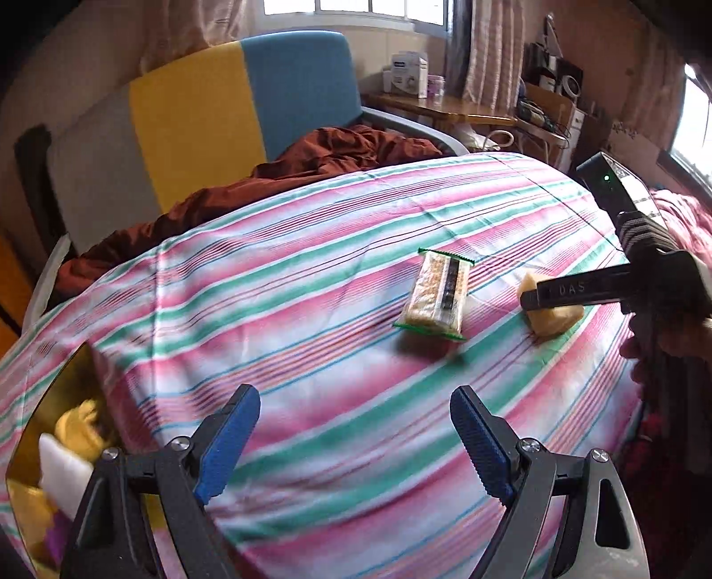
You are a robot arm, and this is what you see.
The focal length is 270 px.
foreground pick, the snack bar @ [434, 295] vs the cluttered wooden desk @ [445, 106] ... snack bar
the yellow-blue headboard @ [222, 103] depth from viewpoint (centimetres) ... 56.7
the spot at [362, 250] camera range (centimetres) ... 29.2
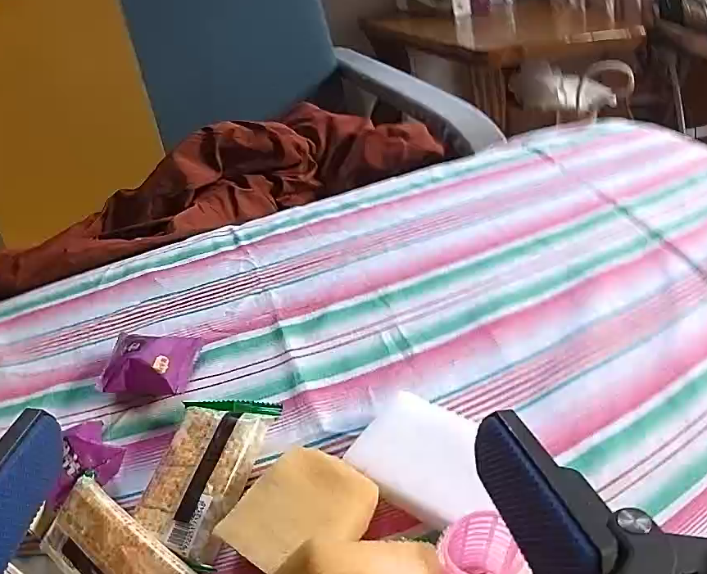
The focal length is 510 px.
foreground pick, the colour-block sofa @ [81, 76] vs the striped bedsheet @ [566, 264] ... striped bedsheet
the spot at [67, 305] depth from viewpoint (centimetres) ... 39.7
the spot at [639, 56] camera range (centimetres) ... 130.8
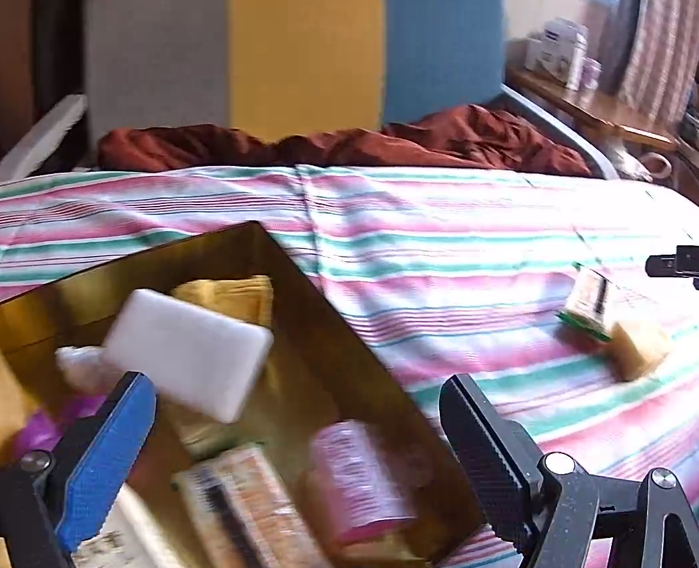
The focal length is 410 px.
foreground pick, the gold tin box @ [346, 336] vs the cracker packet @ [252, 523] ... cracker packet
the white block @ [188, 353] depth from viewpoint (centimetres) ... 21.8
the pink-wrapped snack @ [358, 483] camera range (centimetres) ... 19.0
